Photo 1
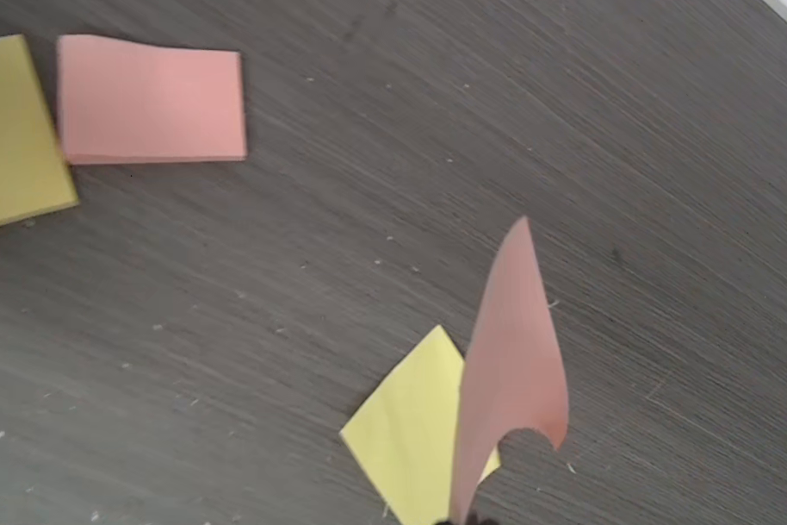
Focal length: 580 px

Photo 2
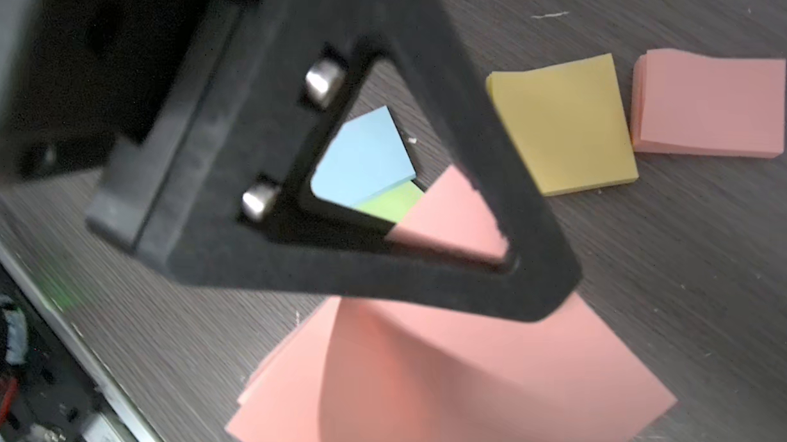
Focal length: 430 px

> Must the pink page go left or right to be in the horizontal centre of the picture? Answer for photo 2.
left
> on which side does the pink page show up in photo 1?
left
